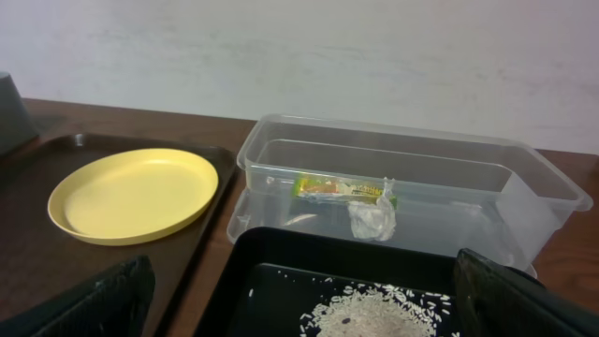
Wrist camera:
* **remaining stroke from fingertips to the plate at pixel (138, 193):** 25.7 centimetres.
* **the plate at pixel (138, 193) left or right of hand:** Left.
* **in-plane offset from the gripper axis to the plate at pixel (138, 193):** Left 20.0 centimetres, then down 11.5 centimetres.
